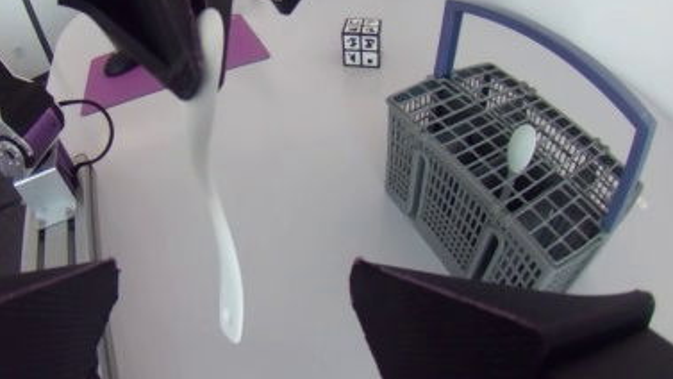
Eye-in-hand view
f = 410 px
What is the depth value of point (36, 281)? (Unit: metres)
Roughly 0.06 m.

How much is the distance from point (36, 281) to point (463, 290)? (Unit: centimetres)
It's about 8 cm.

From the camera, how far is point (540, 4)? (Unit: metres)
Looks like 0.73 m.

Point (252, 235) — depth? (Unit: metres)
Somewhere near 0.41 m.

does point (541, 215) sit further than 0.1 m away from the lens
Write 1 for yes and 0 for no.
1

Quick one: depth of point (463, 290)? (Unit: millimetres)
Looks like 71 mm.

